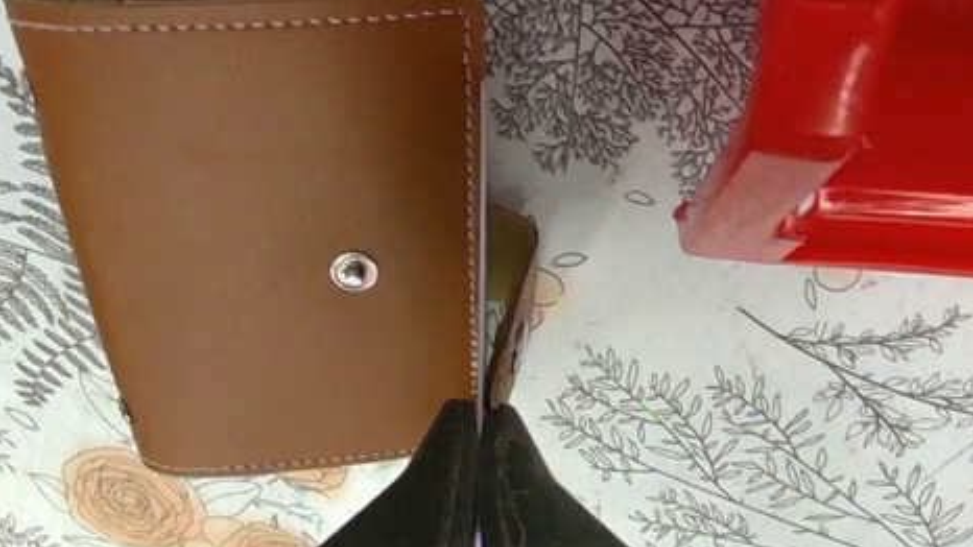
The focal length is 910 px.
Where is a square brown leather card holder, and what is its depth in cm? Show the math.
Position in the image: (259, 111)
Opposite edges: (75, 252), (482, 158)
Span in the image = sqrt((482 - 75)**2 + (252 - 158)**2) = 418 px
Actual span ~ 7.2 cm
Depth = focal length * actual span / span in the image = 910 * 7.2 / 418 = 15.7 cm
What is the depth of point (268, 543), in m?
0.246
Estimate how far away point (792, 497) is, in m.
0.209
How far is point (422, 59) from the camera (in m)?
0.145
